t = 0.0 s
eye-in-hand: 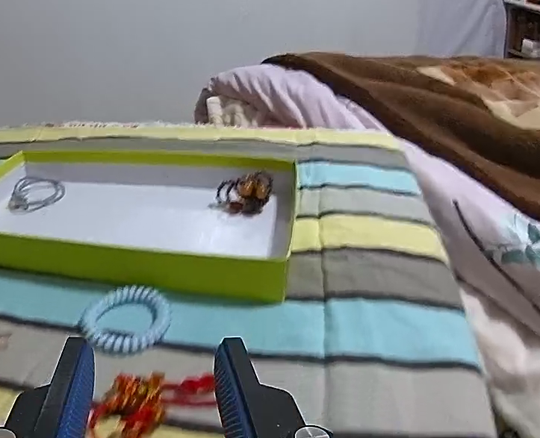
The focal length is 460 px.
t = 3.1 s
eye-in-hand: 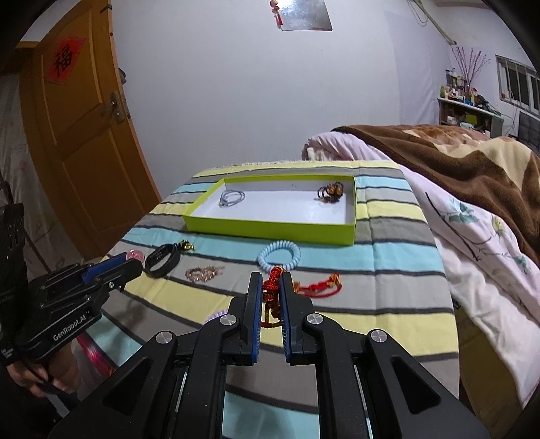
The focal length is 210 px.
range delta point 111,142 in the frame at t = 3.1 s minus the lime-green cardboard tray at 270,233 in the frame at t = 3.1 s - 54.9 centimetres
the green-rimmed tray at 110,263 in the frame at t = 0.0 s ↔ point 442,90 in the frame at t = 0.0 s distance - 67.8 centimetres
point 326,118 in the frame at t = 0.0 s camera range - 66.9 centimetres
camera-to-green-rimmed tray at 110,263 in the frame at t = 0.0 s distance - 28.3 centimetres
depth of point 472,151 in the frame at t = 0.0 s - 65.5 centimetres
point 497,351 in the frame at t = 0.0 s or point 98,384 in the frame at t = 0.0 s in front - point 98,384 in the frame at t = 0.0 s
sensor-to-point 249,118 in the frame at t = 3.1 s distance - 126.5 centimetres
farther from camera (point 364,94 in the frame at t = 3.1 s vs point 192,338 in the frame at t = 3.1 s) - point 364,94 in the frame at t = 3.1 s
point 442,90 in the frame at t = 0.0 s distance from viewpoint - 75.5 centimetres
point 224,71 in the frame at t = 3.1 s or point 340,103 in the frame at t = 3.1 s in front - point 224,71 in the frame at t = 3.1 s
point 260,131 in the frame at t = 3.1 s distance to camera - 132.9 centimetres
